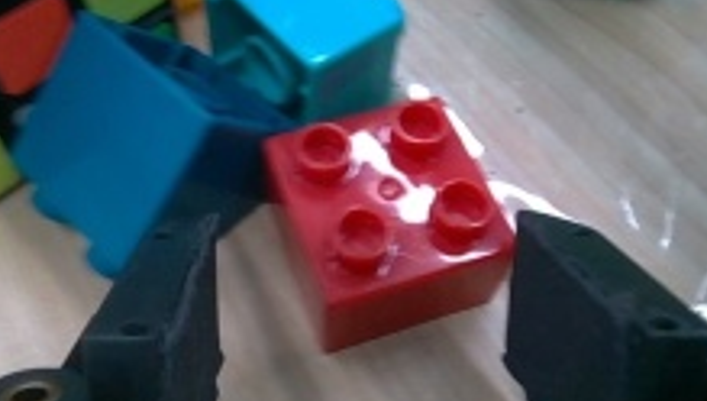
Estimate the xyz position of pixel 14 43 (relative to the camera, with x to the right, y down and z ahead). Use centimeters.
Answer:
(-5.2, -2.4, 10.5)

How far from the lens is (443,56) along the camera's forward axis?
15.3cm

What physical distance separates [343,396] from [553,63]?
86 mm

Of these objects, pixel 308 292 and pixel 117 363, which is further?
pixel 308 292

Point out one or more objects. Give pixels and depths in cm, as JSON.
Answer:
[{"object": "tipped blue brick", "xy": [124, 143], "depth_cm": 10.5}, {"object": "red four-stud square brick", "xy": [392, 224], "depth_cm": 10.3}]

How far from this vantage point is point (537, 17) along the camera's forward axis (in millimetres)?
161

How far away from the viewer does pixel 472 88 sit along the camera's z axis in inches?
5.85

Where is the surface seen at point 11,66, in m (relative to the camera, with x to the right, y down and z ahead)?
(-0.054, -0.021, 0.107)

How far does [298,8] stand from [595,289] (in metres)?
0.07

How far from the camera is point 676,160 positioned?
0.14 meters

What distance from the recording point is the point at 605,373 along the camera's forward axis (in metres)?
0.07

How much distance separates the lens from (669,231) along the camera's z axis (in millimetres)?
134

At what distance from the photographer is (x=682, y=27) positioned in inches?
6.43

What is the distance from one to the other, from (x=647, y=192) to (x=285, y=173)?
0.237 feet

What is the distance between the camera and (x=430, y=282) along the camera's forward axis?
0.10 m

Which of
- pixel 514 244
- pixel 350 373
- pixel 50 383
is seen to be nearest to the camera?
pixel 50 383

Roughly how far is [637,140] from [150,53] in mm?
96

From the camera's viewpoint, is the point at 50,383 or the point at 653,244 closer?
the point at 50,383
